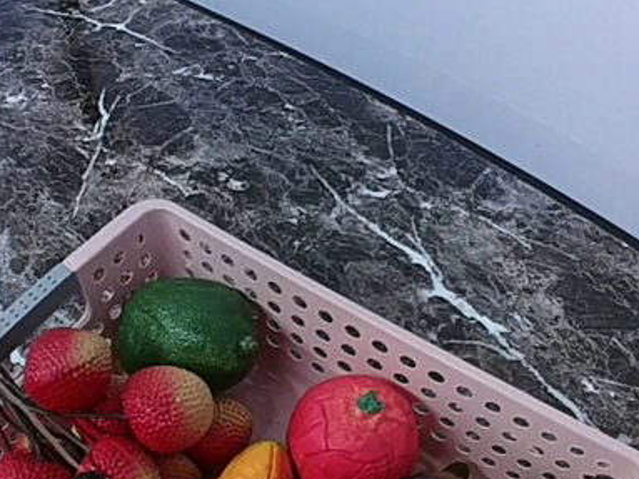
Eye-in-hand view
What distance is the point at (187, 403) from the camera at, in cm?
22 cm.
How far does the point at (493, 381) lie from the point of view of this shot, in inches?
9 in.
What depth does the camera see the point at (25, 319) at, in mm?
244 mm.
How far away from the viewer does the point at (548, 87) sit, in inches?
17 in.
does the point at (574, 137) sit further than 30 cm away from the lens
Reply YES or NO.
YES.
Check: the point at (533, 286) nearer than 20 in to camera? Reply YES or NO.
YES.
